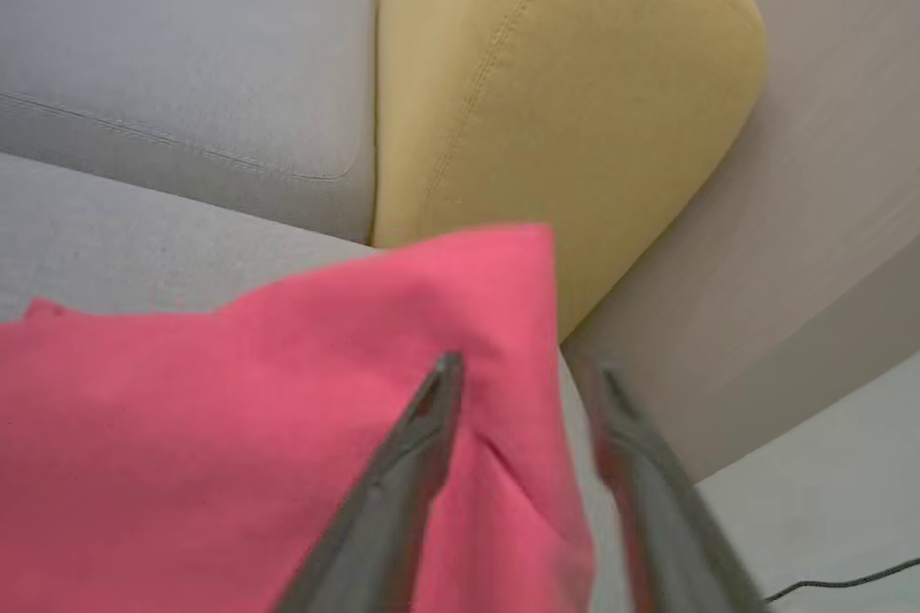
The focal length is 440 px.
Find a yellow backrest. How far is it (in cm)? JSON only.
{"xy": [552, 108], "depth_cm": 37.6}
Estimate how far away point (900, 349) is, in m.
0.421
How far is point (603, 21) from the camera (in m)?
0.338
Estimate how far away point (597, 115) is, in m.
0.385
